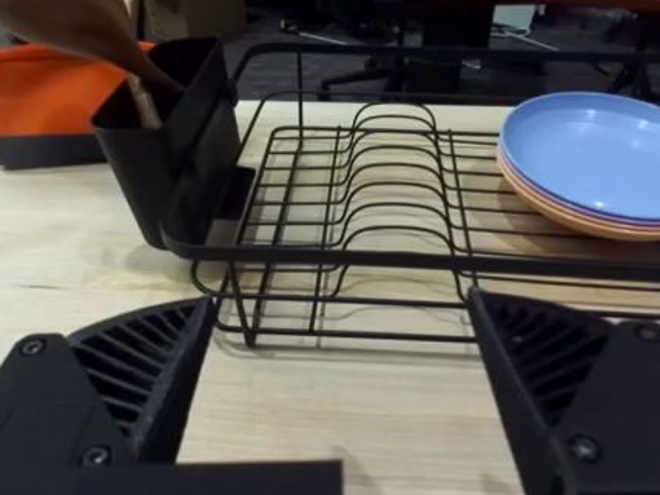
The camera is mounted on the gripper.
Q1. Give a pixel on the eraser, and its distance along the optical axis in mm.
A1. I'd need a view that shows the eraser, and this one doesn't.

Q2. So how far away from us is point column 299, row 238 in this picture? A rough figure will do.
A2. That's 457 millimeters.

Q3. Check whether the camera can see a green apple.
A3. no

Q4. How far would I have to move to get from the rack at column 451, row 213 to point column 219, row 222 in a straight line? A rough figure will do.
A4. approx 194 millimeters

